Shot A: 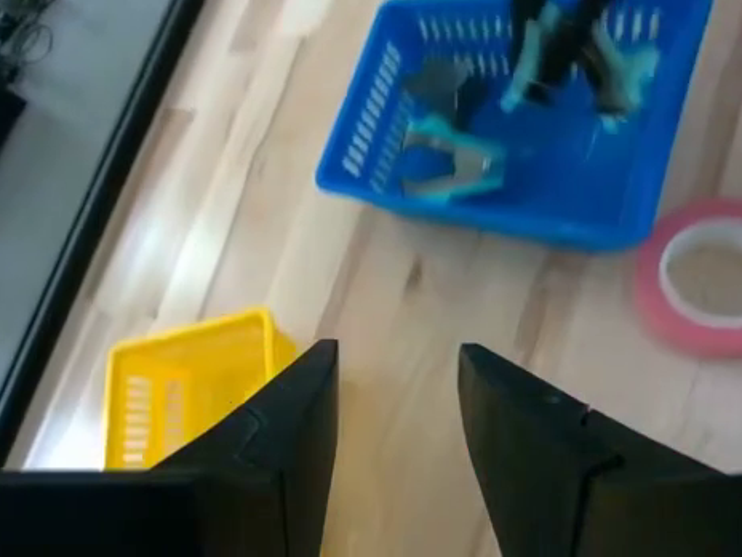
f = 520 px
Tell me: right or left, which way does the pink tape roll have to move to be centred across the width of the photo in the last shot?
Left

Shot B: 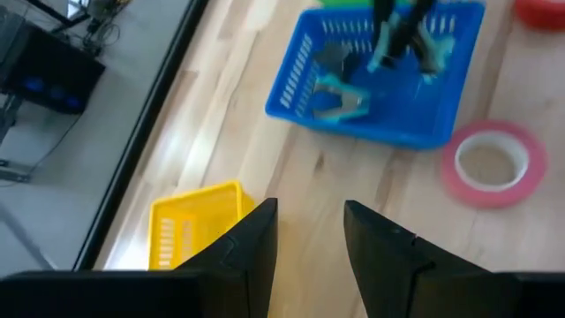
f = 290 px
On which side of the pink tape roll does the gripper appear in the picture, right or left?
Left

